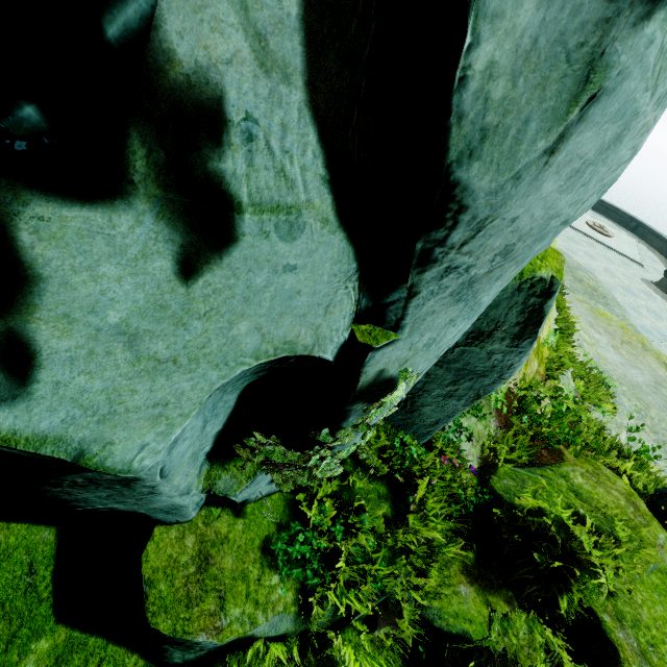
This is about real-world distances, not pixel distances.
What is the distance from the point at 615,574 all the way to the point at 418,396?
10.2 feet

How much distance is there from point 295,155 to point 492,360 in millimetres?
3184

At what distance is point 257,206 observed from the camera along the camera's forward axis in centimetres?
143

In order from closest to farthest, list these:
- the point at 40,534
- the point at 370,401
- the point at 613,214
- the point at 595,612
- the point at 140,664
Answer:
1. the point at 370,401
2. the point at 140,664
3. the point at 40,534
4. the point at 595,612
5. the point at 613,214

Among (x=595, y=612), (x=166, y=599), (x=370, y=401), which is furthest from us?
(x=595, y=612)

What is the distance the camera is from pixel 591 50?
1.34 metres

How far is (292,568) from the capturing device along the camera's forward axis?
3238 millimetres

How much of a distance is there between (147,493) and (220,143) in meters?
2.52

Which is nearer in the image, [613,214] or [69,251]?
[69,251]

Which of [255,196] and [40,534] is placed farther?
[40,534]

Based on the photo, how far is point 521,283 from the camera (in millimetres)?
3211

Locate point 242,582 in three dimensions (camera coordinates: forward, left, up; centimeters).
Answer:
(304, 83, -226)

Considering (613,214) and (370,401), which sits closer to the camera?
(370,401)

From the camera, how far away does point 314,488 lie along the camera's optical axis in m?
3.62

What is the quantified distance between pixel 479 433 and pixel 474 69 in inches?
210

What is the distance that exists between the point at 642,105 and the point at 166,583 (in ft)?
15.2

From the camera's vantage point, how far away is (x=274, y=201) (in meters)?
1.46

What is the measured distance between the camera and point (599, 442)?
20.2ft

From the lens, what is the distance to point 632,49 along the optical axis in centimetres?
135

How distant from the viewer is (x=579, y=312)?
37.5 ft

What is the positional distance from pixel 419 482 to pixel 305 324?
128 inches

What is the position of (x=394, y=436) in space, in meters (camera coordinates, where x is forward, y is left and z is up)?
(4.57, -0.83, -1.41)

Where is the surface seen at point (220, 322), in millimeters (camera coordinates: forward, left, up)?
(1568, 532, 51)
